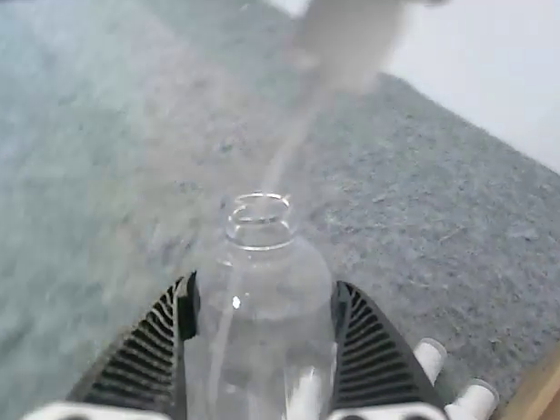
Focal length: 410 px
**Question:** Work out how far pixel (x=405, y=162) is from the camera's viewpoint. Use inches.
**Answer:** 15.0 inches

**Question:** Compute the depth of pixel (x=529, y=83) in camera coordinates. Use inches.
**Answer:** 15.9 inches

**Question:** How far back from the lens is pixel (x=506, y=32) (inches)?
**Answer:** 15.6 inches

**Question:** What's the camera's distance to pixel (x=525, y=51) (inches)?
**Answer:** 15.5 inches

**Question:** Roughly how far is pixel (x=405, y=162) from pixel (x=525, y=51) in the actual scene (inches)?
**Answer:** 6.4 inches

